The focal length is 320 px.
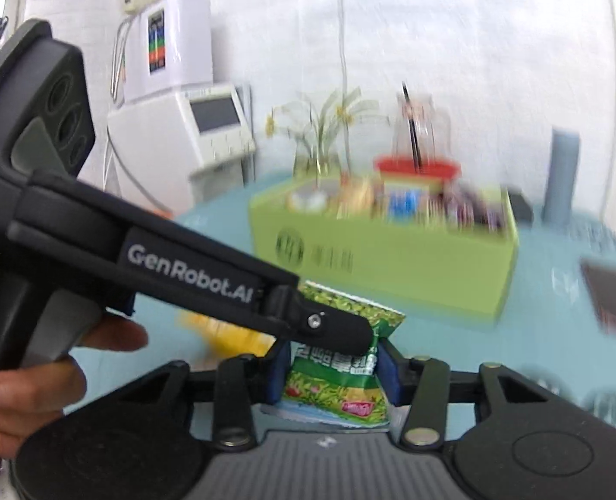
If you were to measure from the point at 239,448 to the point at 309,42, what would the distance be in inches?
34.46

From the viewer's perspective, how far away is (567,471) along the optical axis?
3.1 cm

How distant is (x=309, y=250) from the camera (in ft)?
1.116

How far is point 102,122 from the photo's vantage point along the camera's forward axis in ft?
2.962

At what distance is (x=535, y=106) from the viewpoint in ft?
1.708

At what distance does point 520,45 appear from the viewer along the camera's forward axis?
0.473 meters

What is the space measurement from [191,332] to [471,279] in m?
0.274

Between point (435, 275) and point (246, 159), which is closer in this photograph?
point (435, 275)

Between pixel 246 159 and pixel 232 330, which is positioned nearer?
pixel 232 330

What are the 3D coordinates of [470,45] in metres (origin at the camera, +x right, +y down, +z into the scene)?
(0.347, -0.461, 0.534)

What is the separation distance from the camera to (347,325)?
11.0cm

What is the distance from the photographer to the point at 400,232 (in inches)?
10.95

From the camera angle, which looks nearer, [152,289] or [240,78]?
[152,289]

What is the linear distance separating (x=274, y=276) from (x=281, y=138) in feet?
2.796

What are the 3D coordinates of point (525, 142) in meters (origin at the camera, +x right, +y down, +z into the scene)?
(0.479, -0.249, 0.568)

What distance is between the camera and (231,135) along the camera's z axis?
0.817 metres

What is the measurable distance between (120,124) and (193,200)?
1.277ft

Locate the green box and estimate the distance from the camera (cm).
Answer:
[384, 259], 29.8 cm
